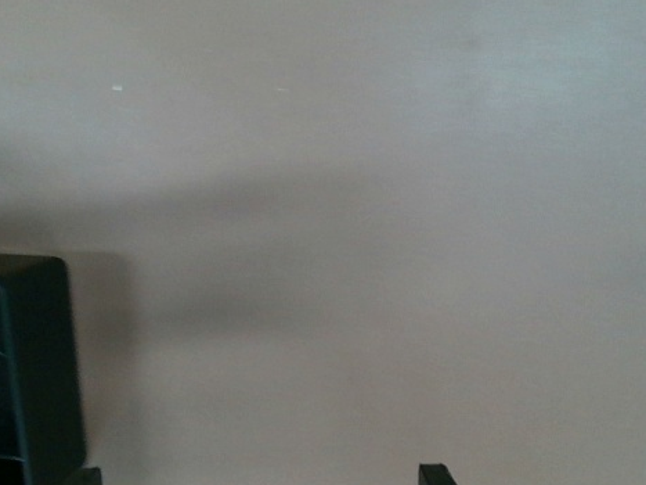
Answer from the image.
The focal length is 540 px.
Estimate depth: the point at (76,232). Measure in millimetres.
About 473 millimetres

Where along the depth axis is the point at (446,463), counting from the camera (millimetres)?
About 476 millimetres

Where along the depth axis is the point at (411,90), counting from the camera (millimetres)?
About 419 millimetres

